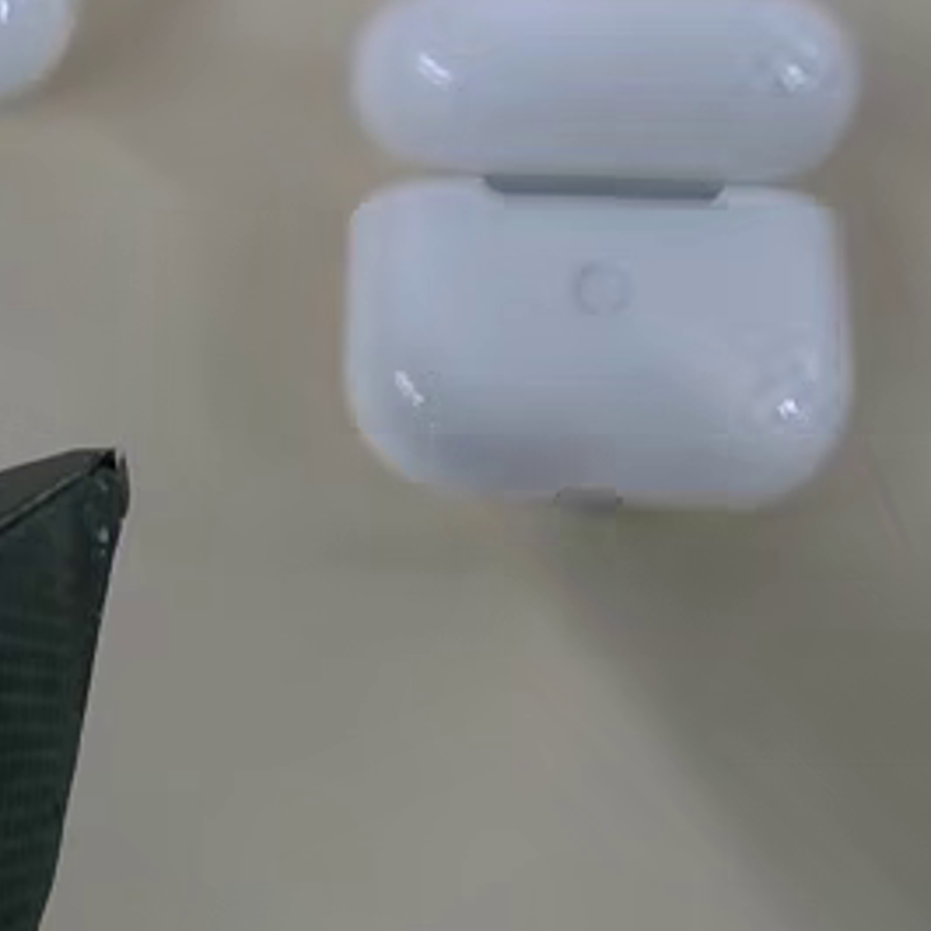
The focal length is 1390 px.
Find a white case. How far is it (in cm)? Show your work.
Location: (600, 323)
Edge pixels: (351, 245), (838, 245)
Apparent size = 838 - 351 = 487 px
True size ~ 4.6 cm
Distance = focal length * true size / apparent size = 1390 * 4.6 / 487 = 13.1 cm
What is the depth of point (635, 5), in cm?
13.1
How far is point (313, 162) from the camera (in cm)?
14.6
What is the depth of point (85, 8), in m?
0.16
